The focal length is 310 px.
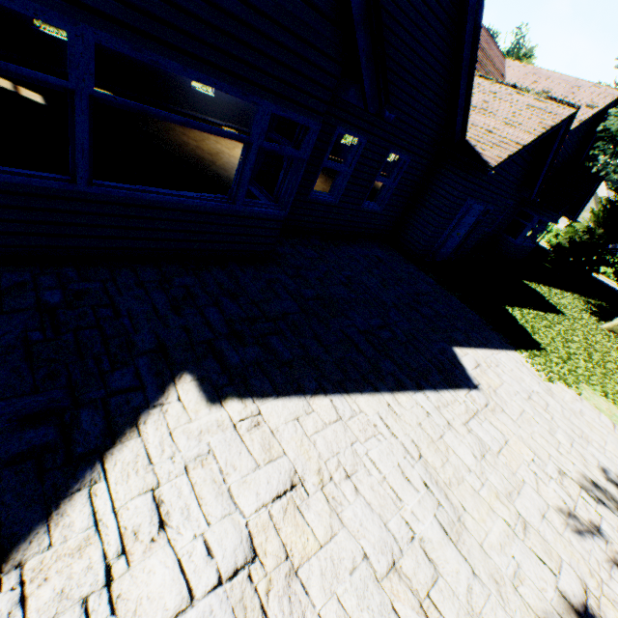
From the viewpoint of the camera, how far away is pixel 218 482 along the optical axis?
8.99 ft

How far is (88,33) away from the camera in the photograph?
113 inches

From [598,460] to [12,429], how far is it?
818 cm

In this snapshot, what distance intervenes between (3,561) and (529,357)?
30.6 ft

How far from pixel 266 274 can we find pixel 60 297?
10.1 ft

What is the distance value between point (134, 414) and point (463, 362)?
5.79 metres

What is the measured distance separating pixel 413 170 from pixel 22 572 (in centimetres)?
1025

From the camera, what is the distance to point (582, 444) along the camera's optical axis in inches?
221

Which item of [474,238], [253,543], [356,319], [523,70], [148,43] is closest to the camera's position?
[253,543]

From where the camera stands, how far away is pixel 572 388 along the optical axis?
7.33 meters

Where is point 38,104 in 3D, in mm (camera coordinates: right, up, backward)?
(-6711, 5060, -7656)

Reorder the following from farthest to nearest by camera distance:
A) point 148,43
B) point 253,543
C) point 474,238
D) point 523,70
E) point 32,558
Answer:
point 523,70 → point 474,238 → point 148,43 → point 253,543 → point 32,558

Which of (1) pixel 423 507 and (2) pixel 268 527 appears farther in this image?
(1) pixel 423 507

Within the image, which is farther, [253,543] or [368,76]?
[368,76]

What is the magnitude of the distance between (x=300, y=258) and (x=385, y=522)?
5.12 m

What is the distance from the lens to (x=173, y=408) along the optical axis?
10.1 feet

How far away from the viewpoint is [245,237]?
18.2ft

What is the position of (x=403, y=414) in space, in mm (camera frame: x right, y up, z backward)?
(1323, -1486, -4344)

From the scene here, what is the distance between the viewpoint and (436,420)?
4535 millimetres

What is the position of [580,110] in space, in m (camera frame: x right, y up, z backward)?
(11.18, 8.16, -12.71)

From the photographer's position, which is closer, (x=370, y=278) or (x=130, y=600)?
(x=130, y=600)

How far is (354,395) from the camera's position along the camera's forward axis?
426cm

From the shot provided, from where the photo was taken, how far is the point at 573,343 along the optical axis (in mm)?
10008
